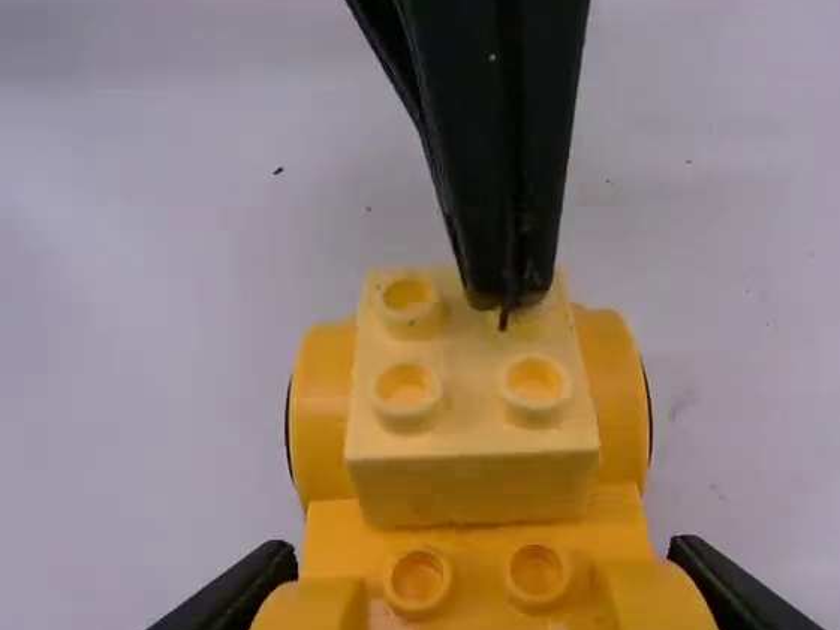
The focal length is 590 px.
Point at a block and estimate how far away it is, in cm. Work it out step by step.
Location: (473, 431)
Opposite edges: (349, 400), (589, 390)
Apparent size = √((589 - 349)² + (400 - 390)²) = 240 px
Real size ≈ 3.2 cm
Depth = focal length · real size / apparent size = 590 · 3.2 / 240 = 7.9 cm
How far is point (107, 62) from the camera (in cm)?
24.2
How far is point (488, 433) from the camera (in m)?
0.077
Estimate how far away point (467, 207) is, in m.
0.070
